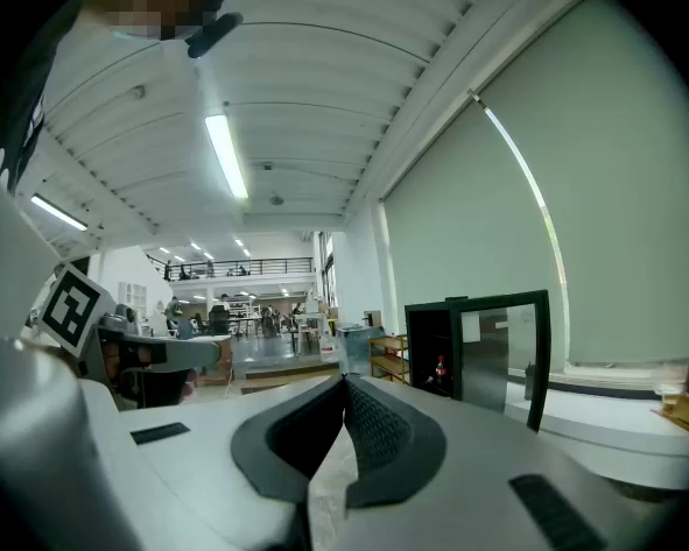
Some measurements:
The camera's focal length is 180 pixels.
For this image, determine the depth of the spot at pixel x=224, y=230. Depth: 2849 mm.
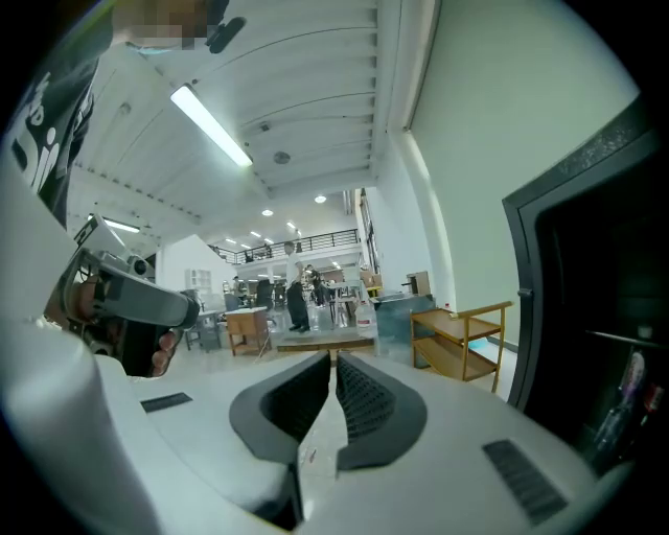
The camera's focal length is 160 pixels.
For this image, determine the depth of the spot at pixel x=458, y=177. Depth: 884 mm.
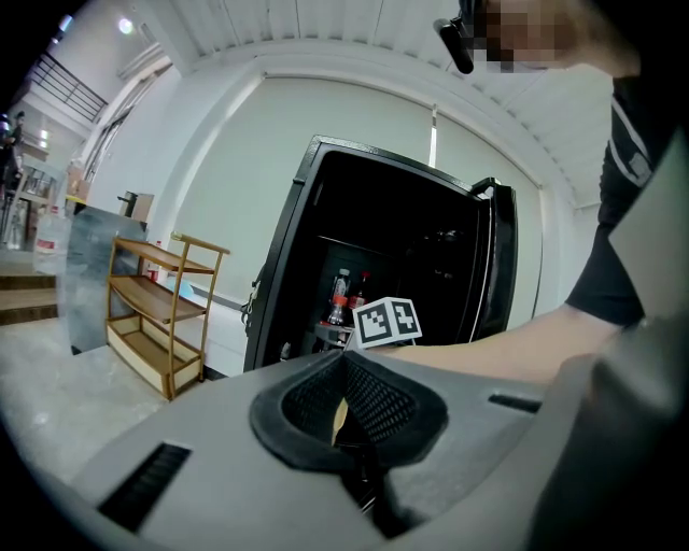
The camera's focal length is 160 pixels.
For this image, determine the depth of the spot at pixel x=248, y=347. Depth: 233 mm.
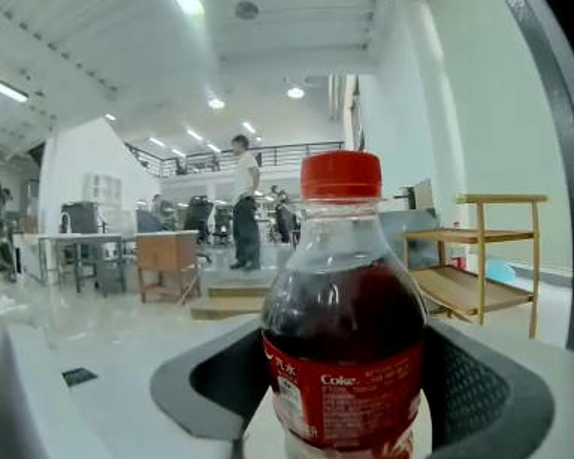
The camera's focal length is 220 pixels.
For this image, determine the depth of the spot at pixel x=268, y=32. Depth: 2030 mm.
